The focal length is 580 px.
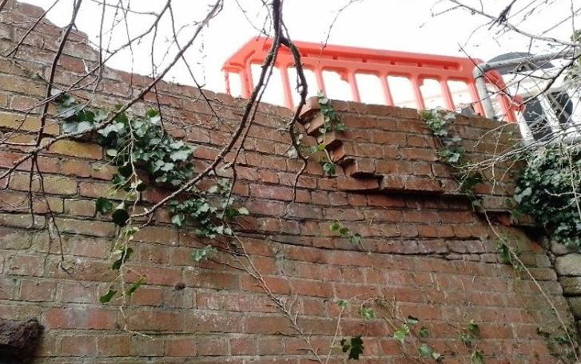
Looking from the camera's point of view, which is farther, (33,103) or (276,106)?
(276,106)

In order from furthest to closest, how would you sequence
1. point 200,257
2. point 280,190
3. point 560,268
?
1. point 560,268
2. point 280,190
3. point 200,257

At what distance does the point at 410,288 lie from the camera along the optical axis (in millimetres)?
2824

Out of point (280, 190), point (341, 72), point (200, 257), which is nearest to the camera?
point (200, 257)

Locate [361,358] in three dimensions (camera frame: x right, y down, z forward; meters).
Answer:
(0.30, 0.74, 2.50)

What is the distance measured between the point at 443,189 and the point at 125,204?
173cm

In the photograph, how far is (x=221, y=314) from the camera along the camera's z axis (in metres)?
2.28

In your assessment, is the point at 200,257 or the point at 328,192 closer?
the point at 200,257

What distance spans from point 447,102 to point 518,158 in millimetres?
1256

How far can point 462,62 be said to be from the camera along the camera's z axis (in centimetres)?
458

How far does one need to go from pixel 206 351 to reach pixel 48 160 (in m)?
0.93

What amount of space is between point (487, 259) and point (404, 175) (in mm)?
652

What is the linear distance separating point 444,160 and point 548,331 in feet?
3.40

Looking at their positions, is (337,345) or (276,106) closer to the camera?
(337,345)

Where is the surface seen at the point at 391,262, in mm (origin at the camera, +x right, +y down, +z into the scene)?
(489, 389, 2854)

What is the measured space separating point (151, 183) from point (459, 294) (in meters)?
1.62

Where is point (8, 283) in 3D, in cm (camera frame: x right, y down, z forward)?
(-94, 34, 192)

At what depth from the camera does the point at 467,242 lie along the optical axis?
125 inches

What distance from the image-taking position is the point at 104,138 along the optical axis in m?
2.35

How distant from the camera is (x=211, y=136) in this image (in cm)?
271

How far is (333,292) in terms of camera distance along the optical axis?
2603 mm

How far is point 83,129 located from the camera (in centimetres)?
227

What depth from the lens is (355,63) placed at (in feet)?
13.7
